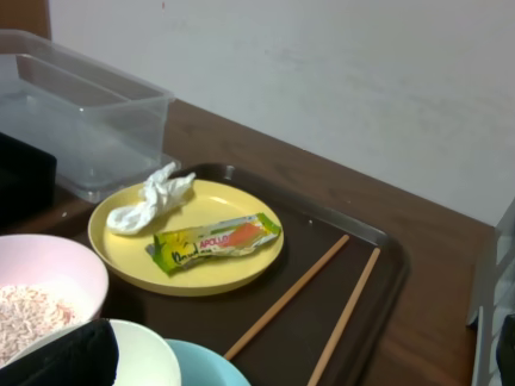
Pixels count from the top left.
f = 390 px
- Does moving the gripper forward 150 mm result in the fingertips stopping short of the snack wrapper?
[1] Yes [2] No
- 1
- Is the tissue outside the sphere of radius 140 mm centered on the gripper fingertips?
[1] No [2] Yes
- 2
- Would the fingertips stop short of the yellow plate at pixel (219,204) with the gripper advancing 600 mm?
[1] Yes [2] No
- 2
- If the gripper wants to line up with the yellow plate at pixel (219,204), which way should it move laterally?
[1] right [2] left
- 2
- Is the hand placed to the left of the snack wrapper?
[1] No [2] Yes
- 1
